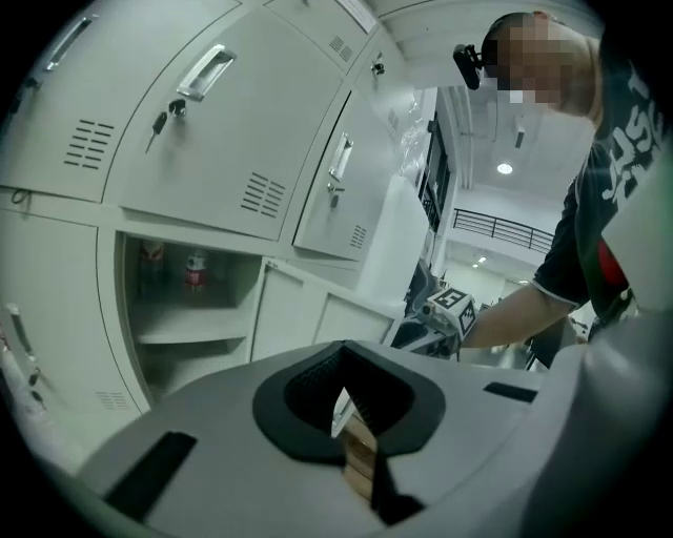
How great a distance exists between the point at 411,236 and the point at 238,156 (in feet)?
2.333

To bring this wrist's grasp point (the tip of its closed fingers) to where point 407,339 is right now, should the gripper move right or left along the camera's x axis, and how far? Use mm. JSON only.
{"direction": "right", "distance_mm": 130}

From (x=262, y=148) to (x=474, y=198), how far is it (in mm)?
7218

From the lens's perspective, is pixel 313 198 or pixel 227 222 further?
pixel 313 198

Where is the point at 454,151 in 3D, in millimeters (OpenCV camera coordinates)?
(3475, -3460, 3418)

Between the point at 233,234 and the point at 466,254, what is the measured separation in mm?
7311

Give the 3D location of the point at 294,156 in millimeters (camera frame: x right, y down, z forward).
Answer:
(-79, -211, 256)

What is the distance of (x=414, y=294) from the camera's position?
109.4 centimetres

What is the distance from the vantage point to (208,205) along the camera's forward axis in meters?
0.187

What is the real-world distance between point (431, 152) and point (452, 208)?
115.58 inches

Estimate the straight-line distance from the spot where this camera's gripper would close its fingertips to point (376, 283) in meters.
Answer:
0.521

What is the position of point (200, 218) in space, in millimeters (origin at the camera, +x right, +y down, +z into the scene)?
(-199, -74, 184)

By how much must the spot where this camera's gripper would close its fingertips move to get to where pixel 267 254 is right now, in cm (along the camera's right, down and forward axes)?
(-14.2, -8.0, 18.1)

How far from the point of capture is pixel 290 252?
32.6 cm

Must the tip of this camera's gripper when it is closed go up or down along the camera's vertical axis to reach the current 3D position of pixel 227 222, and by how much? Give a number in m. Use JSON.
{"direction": "up", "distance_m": 0.127}

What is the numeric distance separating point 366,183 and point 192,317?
0.588 m

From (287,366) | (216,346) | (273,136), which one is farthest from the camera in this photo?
(216,346)

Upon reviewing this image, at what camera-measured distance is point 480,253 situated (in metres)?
4.926

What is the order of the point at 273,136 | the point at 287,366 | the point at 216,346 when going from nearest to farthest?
1. the point at 287,366
2. the point at 273,136
3. the point at 216,346

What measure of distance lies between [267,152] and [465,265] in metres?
7.384

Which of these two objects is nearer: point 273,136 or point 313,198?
point 273,136

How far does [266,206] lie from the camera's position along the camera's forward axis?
0.256 metres

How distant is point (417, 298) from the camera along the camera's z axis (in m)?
1.073

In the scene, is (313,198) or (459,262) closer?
(313,198)

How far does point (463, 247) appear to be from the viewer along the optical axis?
5.124 metres

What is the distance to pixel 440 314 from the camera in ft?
0.903

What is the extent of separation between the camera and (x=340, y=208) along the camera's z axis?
0.370m
